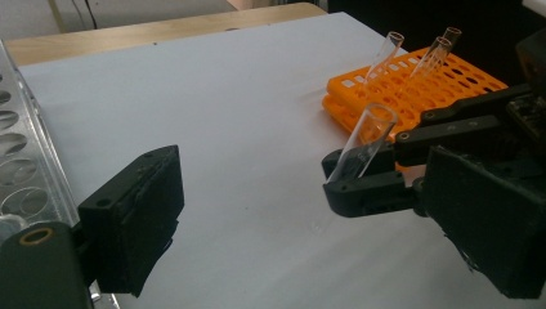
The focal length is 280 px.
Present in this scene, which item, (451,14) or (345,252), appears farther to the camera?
(451,14)

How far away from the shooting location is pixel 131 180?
0.073 meters

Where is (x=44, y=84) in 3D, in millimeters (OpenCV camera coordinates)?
(-249, -77, 302)

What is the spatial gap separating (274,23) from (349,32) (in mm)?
142

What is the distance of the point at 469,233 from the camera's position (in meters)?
0.075

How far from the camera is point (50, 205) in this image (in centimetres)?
14.3

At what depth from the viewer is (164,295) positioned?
0.190 m

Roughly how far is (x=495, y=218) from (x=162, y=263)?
0.663ft

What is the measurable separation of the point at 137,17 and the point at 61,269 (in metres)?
2.107

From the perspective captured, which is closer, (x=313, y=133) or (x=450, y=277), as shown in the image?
(x=450, y=277)

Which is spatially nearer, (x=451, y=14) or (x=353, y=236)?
(x=353, y=236)

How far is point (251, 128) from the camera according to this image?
0.312 metres

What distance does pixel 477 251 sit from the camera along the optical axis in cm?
7.3

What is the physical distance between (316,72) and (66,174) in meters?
0.325

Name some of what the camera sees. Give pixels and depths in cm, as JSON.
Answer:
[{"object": "held tube", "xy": [366, 137], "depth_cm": 14.1}]

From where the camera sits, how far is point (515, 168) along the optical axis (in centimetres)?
11.9

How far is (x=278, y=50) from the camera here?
0.433 meters

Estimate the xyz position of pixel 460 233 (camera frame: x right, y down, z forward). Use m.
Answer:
(0.053, 0.022, 0.078)
